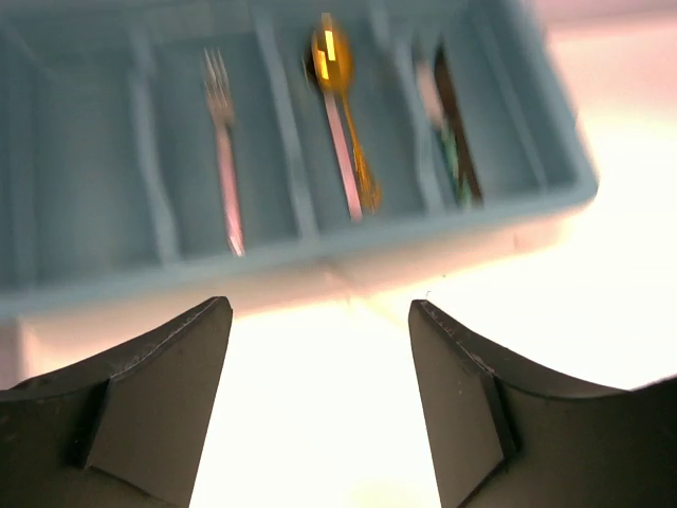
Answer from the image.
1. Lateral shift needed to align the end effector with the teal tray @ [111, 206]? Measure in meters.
Left: 0.21 meters.
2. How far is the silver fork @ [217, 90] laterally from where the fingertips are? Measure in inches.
Left: 5 inches.
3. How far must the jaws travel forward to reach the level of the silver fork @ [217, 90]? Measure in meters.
Approximately 0.34 meters.
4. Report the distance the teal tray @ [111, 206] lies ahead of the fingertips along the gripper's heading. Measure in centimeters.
Approximately 21 centimeters.
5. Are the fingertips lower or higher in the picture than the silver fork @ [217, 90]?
Lower.
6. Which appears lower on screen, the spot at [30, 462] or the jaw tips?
The spot at [30, 462].
